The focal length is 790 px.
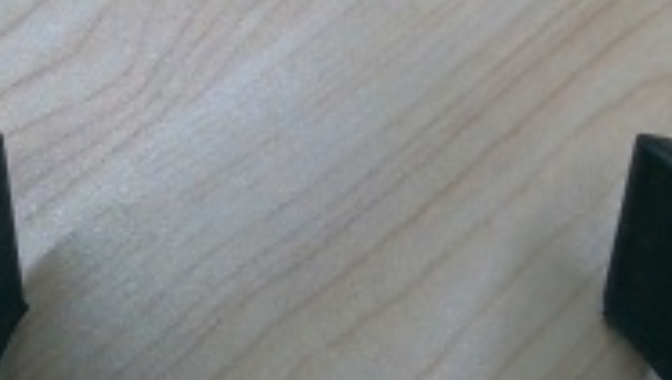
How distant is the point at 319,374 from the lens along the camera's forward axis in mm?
99

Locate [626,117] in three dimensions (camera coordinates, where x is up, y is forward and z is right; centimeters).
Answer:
(1.0, 11.9, 4.2)

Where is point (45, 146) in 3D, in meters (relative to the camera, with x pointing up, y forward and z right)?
(0.006, 0.109, -0.041)

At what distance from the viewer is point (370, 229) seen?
0.108 metres

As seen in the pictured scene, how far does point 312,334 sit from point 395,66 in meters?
0.043

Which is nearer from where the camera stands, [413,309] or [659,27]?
[413,309]

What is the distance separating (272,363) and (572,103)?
0.193 ft

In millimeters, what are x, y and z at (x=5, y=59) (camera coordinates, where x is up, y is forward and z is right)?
(20, 114, -50)

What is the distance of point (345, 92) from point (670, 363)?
56mm

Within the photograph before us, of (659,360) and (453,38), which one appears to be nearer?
(659,360)

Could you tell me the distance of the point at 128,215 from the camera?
105 mm

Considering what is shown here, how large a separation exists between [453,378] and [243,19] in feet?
0.201

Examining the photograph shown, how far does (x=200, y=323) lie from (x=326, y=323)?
0.016 metres

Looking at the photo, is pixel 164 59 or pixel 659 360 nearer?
pixel 659 360

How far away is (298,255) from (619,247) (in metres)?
0.040

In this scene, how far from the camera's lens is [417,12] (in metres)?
0.124

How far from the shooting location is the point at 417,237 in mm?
108

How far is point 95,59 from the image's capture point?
11.6 cm

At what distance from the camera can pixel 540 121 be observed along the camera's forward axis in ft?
0.386

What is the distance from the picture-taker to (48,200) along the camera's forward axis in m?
0.105

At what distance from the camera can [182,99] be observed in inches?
4.48
